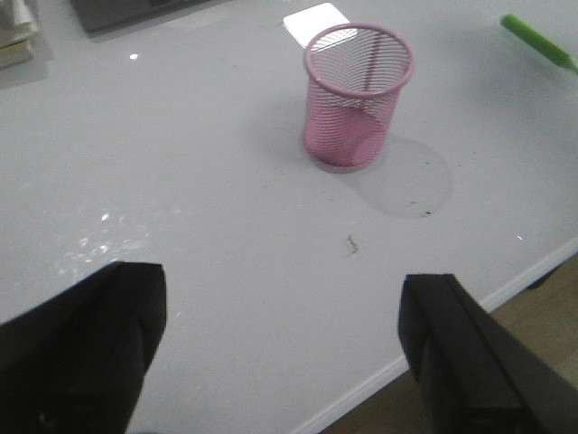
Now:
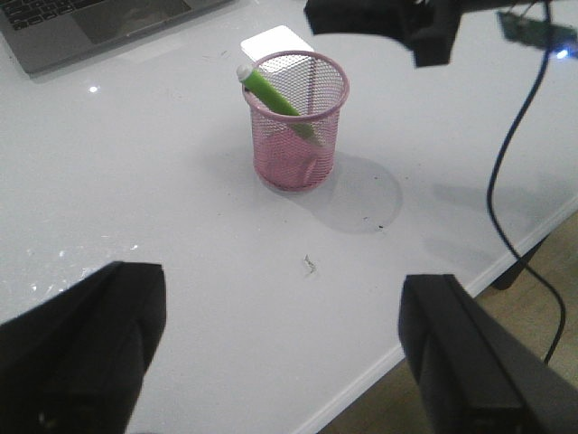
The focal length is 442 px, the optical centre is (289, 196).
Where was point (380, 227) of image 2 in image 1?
[428, 213]
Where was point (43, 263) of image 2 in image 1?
[95, 218]
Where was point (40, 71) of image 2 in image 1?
[99, 31]
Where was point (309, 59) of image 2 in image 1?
[374, 33]
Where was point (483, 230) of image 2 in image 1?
[536, 225]
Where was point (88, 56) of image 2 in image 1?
[145, 18]
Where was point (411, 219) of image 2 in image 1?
[461, 208]
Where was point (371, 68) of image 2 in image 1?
[430, 49]
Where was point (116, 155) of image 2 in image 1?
[168, 120]
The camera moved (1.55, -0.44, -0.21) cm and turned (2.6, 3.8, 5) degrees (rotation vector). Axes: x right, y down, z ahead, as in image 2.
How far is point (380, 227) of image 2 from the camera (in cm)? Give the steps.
Same point in image 1: (428, 213)
Lens distortion: small
With the camera's turn undone = (428, 213) rotated by (-2.6, -3.8, -5) degrees = (398, 222)
Shift in x = 398 - 380 = 18 px
Pixels from centre = 398 - 289 = 109 px
Depth = (focal length * move right - pixels from centre * move ahead) / shift = (442 * 1.55 - 109 * (-0.21)) / 18 = (685.1 - (-22.89)) / 18 = 707.99 / 18 = 39.3 cm
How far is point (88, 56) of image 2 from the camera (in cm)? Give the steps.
Same point in image 1: (145, 18)
Lens distortion: small
With the camera's turn undone = (145, 18) rotated by (-2.6, -3.8, -5) degrees = (100, 51)
Shift in x = 100 - 88 = 12 px
Pixels from centre = 100 - 289 = -189 px
Depth = (focal length * move right - pixels from centre * move ahead) / shift = (442 * 1.55 - (-189) * (-0.21)) / 12 = (685.1 - 39.69) / 12 = 645.41 / 12 = 53.8 cm
